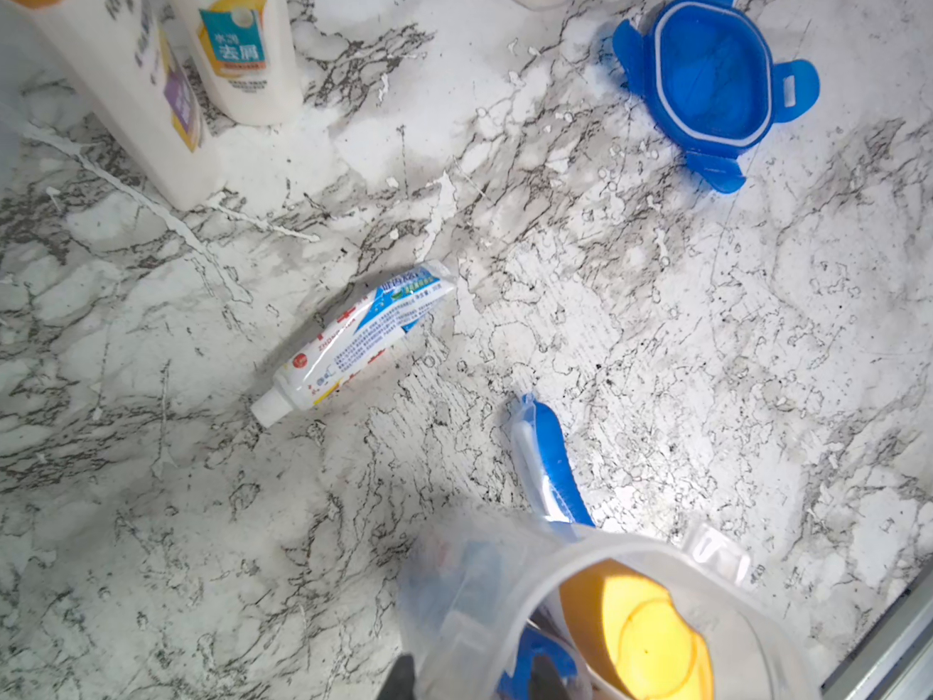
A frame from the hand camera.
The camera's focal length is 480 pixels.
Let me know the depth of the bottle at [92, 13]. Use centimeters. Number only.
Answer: 11.4
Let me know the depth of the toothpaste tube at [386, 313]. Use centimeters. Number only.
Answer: 20.3
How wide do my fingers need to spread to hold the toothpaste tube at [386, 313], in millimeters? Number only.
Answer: 21
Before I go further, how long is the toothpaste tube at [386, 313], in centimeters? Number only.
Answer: 9.5
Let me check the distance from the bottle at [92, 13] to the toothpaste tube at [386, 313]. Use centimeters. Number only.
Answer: 11.6
